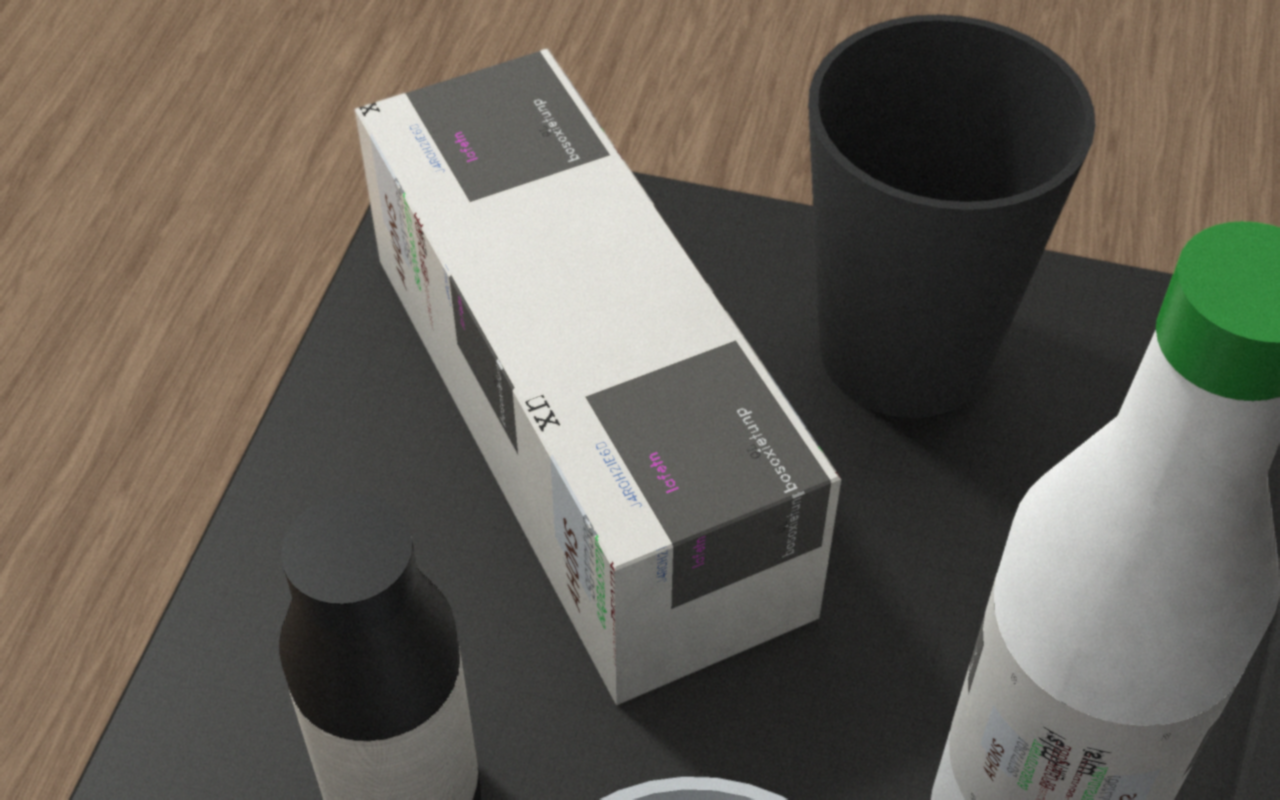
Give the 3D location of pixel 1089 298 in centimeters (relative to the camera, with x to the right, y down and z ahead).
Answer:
(16.1, -3.6, 62.8)

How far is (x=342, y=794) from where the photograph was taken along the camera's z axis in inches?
18.17

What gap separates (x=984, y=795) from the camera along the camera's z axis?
45.2 cm

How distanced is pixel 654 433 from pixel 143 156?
1253 millimetres

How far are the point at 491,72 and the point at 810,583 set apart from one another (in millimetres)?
204

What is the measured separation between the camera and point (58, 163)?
1.628 meters

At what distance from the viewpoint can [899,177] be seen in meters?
0.592

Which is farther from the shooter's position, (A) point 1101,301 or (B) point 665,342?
(A) point 1101,301

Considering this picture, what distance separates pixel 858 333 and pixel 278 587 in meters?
0.202

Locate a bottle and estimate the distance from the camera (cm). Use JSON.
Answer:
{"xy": [1139, 559], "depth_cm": 36.4}

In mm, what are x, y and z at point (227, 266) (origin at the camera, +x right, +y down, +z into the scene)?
(-364, -118, 1548)

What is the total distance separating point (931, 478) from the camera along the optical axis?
22.79 inches

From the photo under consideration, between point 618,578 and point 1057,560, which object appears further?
point 618,578

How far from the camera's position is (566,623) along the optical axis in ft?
1.785

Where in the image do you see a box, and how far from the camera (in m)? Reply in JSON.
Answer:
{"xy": [598, 374], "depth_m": 0.508}

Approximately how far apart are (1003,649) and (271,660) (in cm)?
23.5

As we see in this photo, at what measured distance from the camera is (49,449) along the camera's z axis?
1423 mm

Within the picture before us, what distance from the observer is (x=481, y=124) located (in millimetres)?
573

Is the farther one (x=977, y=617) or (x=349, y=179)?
(x=349, y=179)
